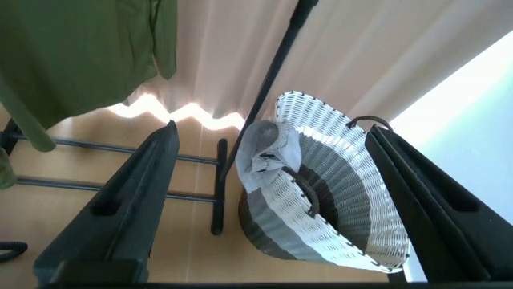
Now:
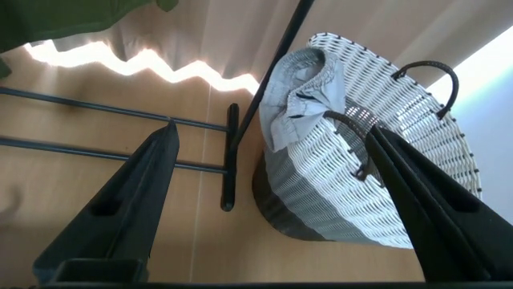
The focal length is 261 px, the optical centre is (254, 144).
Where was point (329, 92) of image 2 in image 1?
[284, 153]
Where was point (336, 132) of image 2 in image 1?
[292, 180]
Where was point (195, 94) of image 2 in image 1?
[188, 132]
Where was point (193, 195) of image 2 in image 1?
[187, 222]
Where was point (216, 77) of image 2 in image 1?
[207, 117]
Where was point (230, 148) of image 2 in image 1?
[218, 180]
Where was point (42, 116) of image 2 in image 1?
[61, 158]
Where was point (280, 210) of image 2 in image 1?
[261, 235]
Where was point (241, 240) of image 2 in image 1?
[227, 260]
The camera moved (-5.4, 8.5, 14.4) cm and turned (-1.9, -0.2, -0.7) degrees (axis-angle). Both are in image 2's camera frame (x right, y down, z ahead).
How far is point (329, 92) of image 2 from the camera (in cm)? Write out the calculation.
Same point in image 1: (284, 153)
Lens distortion: small
Without the rotation = (284, 153) rotated by (1.9, 0.2, 0.7) degrees = (285, 145)
Parallax in y = 145 - 92 = 53 px
Pixels from centre = 145 - 144 = 1 px
Depth = (focal length · move down - pixels from centre · move ahead) / parallax = (261 · 8.5 - 1 · 14.4) / 53 = (2218.5 - 14.4) / 53 = 2204.1 / 53 = 41.6 cm
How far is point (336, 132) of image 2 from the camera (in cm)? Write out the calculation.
Same point in image 1: (292, 180)
Lens distortion: small
Without the rotation = (292, 180) rotated by (1.9, 0.2, 0.7) degrees = (292, 172)
Parallax in x = 292 - 336 = -44 px
Pixels from centre = 292 - 254 = 38 px
Depth = (focal length · move right - pixels from centre · move ahead) / parallax = (261 · (-5.4) - 38 · 14.4) / (-44) = (-1409.4 - 547.2) / (-44) = -1956.6 / (-44) = 44.5 cm
